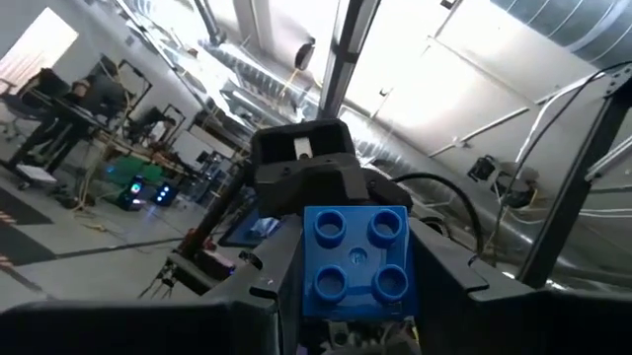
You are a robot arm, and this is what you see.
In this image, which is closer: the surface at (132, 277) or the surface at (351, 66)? The surface at (351, 66)
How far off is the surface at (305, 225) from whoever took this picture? 0.10 m
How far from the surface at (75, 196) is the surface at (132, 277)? 1.47 m
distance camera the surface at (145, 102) 4.59 m
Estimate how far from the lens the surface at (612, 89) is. 0.61 m
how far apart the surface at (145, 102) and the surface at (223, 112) 1.12 m
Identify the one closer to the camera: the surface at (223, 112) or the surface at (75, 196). The surface at (75, 196)
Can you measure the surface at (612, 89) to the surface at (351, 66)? 1.71 m
